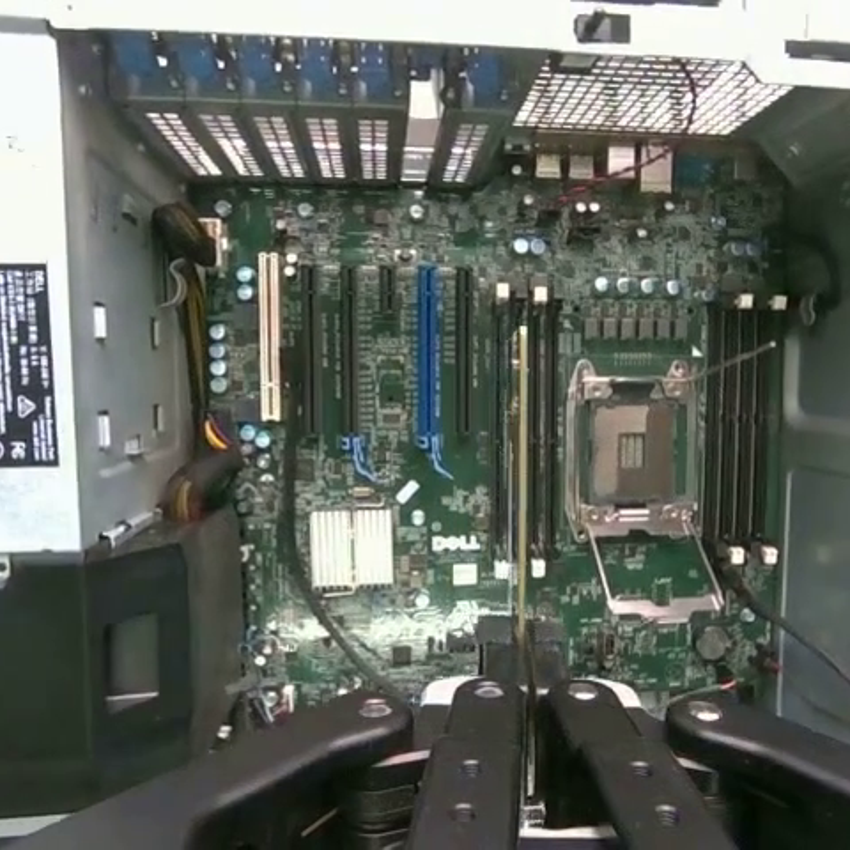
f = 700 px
1. Which direction, right or left, gets the processor socket over to the green motherboard seen at (x=383, y=305)?
A. right B. left
B
2. Starting from the processor socket, which way in the image do you go to reach the green motherboard seen at (x=383, y=305): up or down?
A. down B. up
B
3. Can you confirm whether the processor socket is wider than 30 millimetres?
A. No B. Yes
B
